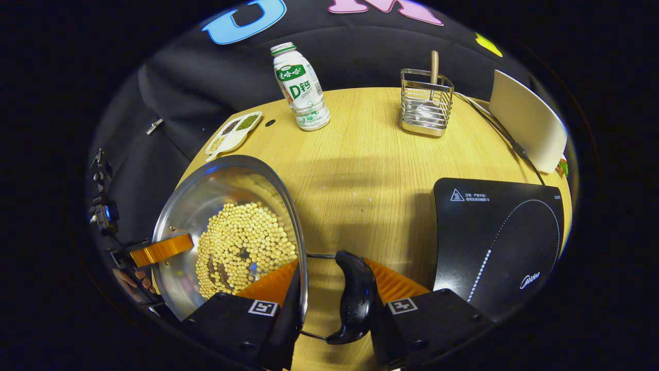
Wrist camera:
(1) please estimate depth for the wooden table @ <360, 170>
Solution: 21.5 cm.
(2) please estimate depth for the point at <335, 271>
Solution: 15.2 cm.
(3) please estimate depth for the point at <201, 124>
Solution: 54.4 cm.
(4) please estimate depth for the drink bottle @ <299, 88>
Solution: 21.7 cm.
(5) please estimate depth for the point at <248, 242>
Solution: 18.3 cm.
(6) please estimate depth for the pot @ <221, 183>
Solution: 19.6 cm.
